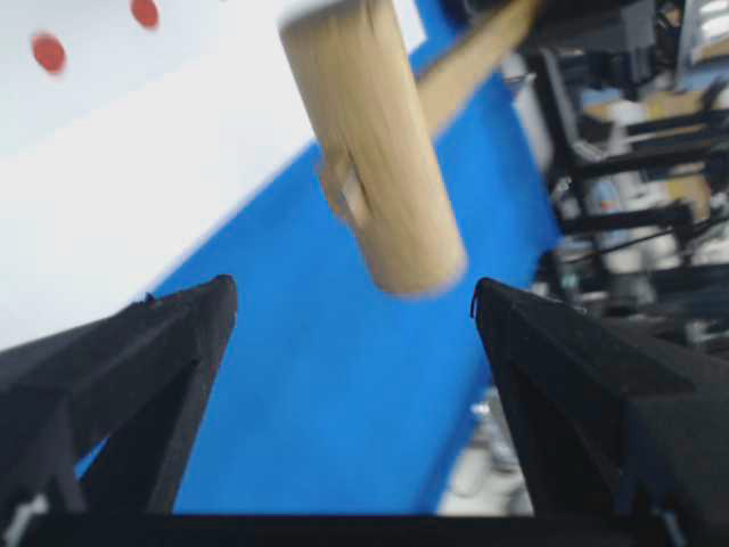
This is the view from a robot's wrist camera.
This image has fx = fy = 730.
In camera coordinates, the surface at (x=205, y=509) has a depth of 378mm.
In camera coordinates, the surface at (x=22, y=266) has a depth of 301mm.
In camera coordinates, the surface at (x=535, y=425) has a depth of 135mm.
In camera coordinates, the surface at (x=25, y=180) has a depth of 306mm.
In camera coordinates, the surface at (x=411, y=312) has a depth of 576mm.
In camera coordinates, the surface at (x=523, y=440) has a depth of 141mm.
